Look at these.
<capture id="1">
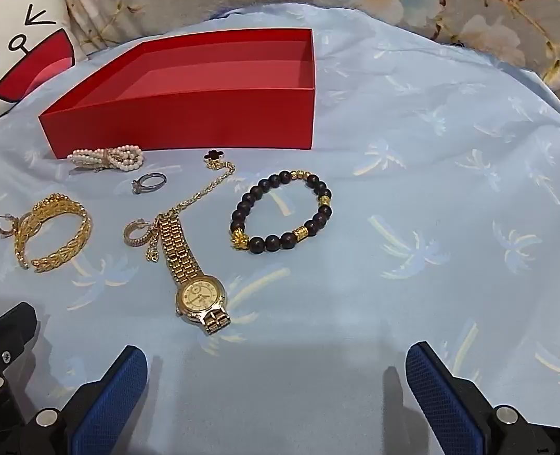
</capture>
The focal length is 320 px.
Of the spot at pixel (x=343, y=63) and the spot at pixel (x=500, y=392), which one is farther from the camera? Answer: spot at pixel (x=343, y=63)
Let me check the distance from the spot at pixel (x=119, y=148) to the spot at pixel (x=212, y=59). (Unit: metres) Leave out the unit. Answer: 0.252
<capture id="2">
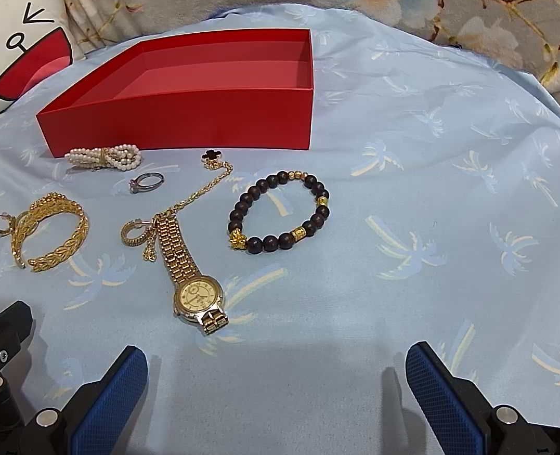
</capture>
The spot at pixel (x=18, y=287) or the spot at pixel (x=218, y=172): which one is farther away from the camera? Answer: spot at pixel (x=218, y=172)
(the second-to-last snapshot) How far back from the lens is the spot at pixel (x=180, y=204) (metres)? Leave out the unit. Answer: 0.194
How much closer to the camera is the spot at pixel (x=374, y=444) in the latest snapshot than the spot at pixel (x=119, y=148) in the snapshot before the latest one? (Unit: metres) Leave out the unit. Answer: 0.131
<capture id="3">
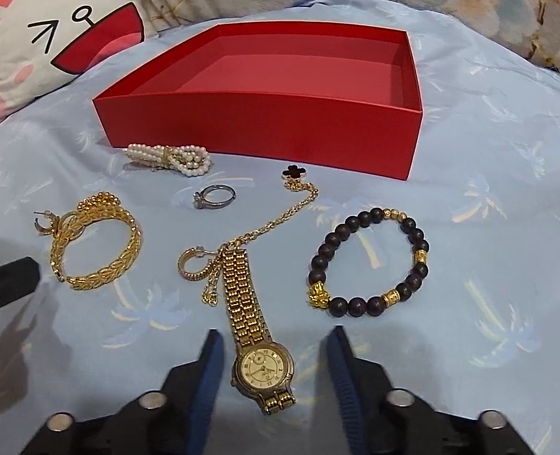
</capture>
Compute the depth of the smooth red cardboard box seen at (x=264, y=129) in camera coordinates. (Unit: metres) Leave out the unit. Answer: 0.198
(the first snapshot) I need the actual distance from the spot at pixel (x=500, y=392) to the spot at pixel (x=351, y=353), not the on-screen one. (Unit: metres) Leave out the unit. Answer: 0.076
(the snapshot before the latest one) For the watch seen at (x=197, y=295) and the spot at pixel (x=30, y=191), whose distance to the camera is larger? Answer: spot at pixel (x=30, y=191)
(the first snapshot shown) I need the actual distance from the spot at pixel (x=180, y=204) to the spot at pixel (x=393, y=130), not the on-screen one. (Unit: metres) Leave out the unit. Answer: 0.194
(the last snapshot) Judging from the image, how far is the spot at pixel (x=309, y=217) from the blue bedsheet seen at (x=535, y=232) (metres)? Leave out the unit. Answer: 0.150
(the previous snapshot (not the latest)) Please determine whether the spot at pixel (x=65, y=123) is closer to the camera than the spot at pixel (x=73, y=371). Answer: no
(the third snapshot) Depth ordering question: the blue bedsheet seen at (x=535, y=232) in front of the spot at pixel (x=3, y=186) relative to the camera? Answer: yes
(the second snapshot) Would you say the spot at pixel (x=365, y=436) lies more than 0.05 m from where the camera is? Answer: yes
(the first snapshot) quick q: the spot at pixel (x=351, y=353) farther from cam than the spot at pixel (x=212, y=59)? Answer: no
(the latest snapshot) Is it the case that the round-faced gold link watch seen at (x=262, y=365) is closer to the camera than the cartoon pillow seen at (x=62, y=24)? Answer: yes
